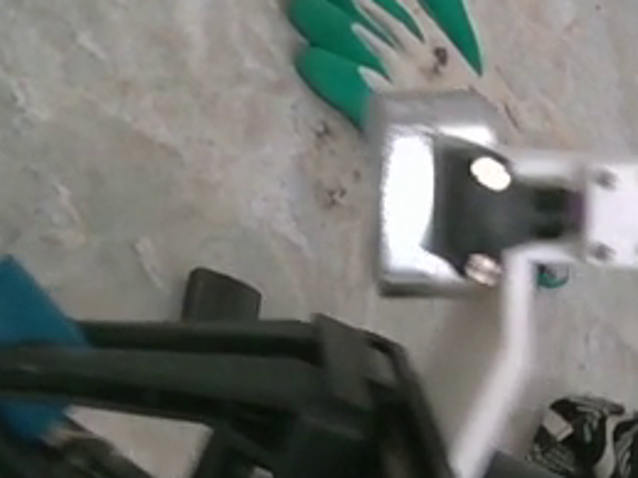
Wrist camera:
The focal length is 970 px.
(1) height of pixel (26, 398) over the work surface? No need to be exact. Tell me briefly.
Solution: Its height is 13 centimetres.
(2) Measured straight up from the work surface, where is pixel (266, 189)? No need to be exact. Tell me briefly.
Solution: Its height is 0 centimetres.
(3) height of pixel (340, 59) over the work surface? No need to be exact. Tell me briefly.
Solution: Its height is 2 centimetres.
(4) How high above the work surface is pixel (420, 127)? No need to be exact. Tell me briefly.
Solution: Its height is 20 centimetres.
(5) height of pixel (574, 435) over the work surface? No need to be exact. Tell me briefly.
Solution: Its height is 2 centimetres.
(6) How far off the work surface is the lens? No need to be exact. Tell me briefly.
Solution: It's 31 centimetres up.
